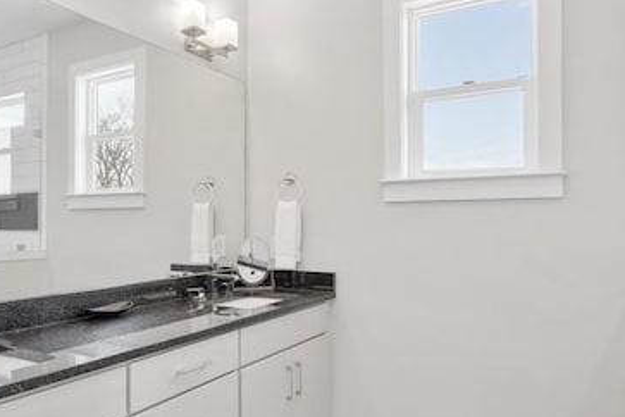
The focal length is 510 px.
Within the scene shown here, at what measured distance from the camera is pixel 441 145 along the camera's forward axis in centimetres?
244

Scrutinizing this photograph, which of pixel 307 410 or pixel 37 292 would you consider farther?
pixel 307 410

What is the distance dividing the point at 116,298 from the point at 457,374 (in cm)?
155

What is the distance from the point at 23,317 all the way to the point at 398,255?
5.23ft

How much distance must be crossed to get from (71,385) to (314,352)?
1.32 metres

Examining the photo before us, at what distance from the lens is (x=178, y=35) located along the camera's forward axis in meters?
2.51

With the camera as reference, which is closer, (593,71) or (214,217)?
(593,71)

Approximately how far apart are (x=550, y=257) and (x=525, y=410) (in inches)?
26.2

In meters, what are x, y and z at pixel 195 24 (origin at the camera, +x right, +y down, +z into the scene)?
(-0.57, -0.89, 2.49)

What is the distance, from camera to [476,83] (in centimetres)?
237

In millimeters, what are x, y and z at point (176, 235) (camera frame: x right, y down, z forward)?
(-673, 135, 2495)

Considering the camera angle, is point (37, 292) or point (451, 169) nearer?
point (37, 292)

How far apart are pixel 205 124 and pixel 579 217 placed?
1.81 m

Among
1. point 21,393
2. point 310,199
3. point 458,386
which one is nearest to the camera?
point 21,393

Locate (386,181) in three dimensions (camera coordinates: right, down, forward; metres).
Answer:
(0.36, -0.13, 2.45)

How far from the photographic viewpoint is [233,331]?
188 cm

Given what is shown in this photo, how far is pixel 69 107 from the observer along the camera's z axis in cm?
198

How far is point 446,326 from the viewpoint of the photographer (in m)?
2.31

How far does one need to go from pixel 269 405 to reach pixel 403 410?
0.71 m

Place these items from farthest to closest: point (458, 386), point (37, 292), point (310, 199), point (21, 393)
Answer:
point (310, 199)
point (458, 386)
point (37, 292)
point (21, 393)

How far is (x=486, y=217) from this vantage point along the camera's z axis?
2.25 meters

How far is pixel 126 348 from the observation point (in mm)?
1456

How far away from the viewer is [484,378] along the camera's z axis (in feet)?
7.30
